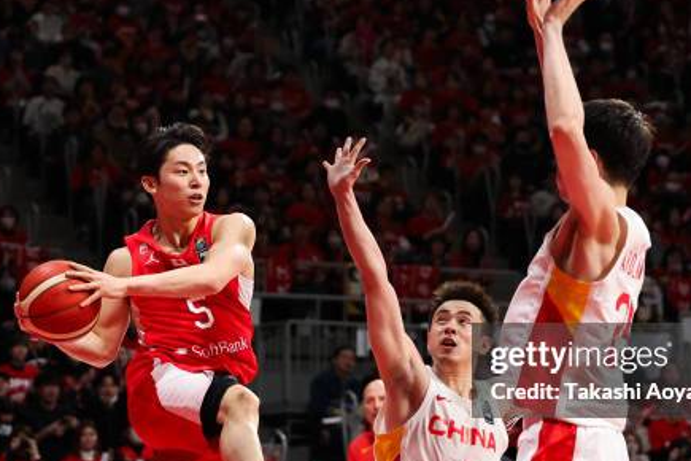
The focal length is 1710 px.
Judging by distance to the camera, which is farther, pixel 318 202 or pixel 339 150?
pixel 318 202

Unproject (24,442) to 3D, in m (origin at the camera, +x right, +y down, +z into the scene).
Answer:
(-2.38, 1.58, 12.76)

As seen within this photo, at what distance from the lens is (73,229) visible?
18559 millimetres

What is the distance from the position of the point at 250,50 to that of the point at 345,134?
2095 millimetres

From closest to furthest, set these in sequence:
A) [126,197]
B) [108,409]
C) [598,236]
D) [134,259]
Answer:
1. [598,236]
2. [134,259]
3. [108,409]
4. [126,197]

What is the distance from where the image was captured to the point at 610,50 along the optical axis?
24.5 m

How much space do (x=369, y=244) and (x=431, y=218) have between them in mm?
13090

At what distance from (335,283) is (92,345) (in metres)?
10.4

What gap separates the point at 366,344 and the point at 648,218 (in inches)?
227

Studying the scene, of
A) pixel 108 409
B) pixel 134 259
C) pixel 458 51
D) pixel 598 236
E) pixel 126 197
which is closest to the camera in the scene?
pixel 598 236

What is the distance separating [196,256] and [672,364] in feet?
29.3

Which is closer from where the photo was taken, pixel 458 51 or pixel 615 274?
pixel 615 274

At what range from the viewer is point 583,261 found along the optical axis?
544 centimetres

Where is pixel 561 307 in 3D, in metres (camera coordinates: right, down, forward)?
(0.69, 0.25, 5.49)

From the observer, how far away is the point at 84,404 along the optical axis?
13871 mm

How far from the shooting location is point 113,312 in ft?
23.5

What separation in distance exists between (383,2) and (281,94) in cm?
347

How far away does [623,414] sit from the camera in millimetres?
5599

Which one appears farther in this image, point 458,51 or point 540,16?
point 458,51

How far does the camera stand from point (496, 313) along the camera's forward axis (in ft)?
23.2

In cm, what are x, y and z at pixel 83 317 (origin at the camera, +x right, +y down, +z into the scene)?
(-101, 33, 663)

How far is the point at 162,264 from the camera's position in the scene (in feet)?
23.1

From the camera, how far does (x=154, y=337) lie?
23.0 ft
